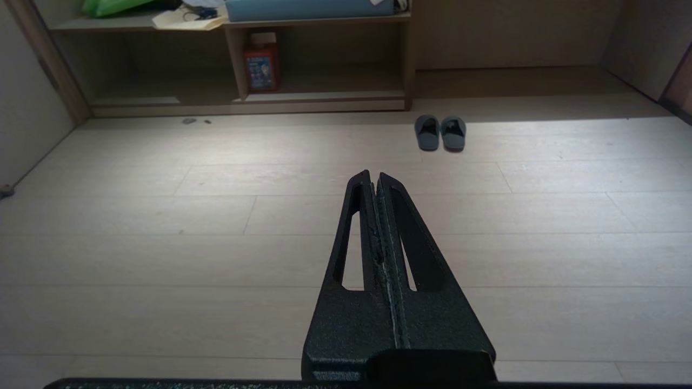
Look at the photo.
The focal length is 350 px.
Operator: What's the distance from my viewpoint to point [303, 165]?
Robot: Approx. 1.37 m.
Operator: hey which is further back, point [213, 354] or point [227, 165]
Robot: Point [227, 165].
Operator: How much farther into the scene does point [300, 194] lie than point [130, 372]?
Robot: Approx. 0.50 m.
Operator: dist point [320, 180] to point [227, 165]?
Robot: Approx. 0.40 m.
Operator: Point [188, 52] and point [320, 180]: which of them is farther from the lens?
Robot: Point [188, 52].
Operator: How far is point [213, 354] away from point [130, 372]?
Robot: Approx. 0.17 m.
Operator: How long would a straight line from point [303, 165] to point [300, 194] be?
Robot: Approx. 0.18 m.
